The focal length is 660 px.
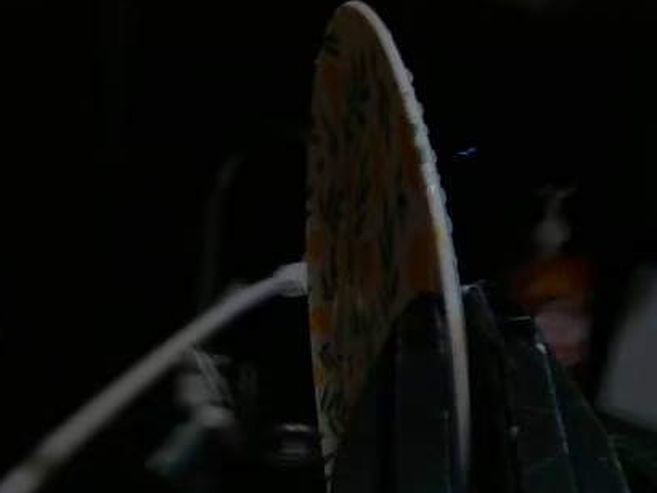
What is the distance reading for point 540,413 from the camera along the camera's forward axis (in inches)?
2.85

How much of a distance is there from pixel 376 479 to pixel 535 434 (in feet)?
0.060

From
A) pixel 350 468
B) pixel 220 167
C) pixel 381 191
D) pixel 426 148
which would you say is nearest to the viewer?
pixel 350 468

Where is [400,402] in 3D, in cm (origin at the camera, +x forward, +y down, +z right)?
(7.6, 1.8, 0.9)

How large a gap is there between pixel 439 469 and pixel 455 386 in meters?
0.012

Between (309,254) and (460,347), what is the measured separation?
137mm

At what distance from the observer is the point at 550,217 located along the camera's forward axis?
0.741m

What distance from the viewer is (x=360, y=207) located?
0.529ft

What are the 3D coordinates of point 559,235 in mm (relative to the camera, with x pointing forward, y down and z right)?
(735, -15, 271)

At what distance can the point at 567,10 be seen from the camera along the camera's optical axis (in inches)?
31.19

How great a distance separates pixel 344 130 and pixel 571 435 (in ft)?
0.367

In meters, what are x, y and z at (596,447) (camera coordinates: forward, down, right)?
(0.070, 0.022, 0.030)

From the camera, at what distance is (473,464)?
0.076 meters

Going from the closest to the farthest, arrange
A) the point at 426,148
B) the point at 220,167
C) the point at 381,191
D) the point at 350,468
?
the point at 350,468 → the point at 426,148 → the point at 381,191 → the point at 220,167

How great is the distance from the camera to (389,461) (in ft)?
0.235

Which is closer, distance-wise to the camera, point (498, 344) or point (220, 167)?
point (498, 344)

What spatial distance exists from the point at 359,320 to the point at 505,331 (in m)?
0.090

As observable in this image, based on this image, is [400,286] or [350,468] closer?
[350,468]

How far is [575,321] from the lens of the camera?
28.32 inches

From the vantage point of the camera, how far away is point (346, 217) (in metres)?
0.176

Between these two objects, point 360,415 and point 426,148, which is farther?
point 426,148

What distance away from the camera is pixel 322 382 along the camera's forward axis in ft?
0.698

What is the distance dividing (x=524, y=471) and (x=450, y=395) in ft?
0.043
